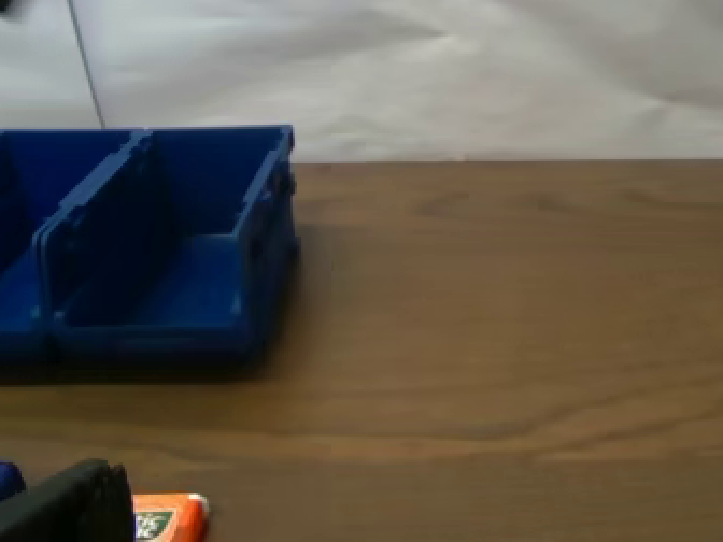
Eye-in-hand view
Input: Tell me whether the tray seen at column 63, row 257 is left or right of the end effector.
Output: Left
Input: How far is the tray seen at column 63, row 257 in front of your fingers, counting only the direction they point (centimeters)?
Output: 23.0cm
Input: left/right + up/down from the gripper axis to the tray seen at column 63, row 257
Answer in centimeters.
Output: Left: 20.5cm and down: 9.4cm
